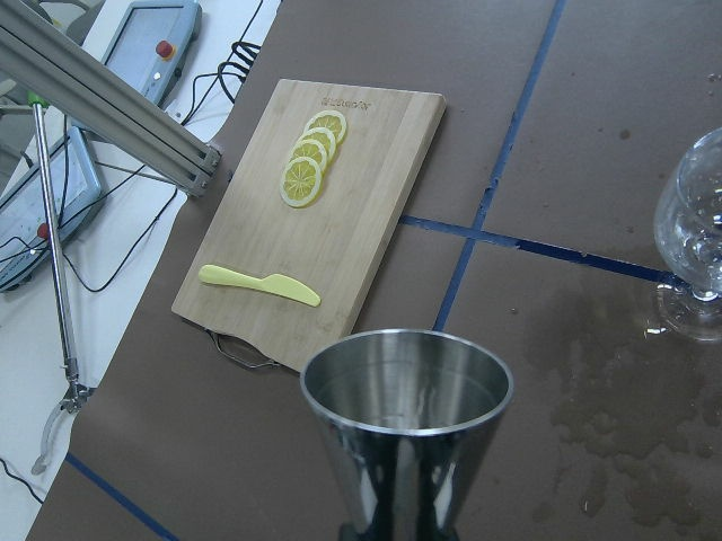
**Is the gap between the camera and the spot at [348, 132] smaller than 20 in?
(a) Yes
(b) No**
b

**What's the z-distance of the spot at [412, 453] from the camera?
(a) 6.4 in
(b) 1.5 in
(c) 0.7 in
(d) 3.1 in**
a

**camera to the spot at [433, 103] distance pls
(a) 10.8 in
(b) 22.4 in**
b

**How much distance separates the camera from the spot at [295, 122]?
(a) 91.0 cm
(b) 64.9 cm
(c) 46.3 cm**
b

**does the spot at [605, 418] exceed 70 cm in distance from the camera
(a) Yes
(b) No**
b

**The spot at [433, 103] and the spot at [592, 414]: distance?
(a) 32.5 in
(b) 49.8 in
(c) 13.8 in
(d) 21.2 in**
c

